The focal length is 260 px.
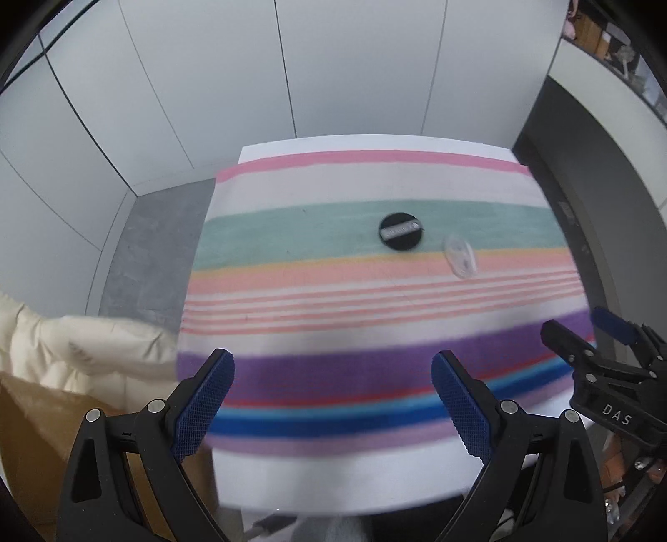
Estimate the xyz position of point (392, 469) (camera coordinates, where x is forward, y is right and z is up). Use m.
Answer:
(0.208, 0.063, -0.193)

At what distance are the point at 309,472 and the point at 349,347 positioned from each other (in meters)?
0.142

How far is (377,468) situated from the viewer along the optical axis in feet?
0.685

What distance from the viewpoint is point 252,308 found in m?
0.279

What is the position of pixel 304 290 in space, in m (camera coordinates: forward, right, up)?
(0.286, -0.031, -0.009)

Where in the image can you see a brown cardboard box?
(38, 425)

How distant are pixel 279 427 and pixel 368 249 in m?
0.224

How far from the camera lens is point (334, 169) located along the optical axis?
36.1 cm

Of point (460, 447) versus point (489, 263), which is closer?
point (460, 447)

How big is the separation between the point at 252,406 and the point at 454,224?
0.336 meters

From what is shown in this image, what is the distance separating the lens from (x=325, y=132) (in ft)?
2.699

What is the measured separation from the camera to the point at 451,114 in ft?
2.311

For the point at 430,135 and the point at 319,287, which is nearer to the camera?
the point at 319,287

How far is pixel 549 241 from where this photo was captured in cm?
30.5

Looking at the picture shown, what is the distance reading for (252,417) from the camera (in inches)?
9.12

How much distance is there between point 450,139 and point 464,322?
0.351 m

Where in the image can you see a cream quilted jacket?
(84,350)

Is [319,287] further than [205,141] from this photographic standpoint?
No

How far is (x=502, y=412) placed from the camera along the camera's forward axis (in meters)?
0.062
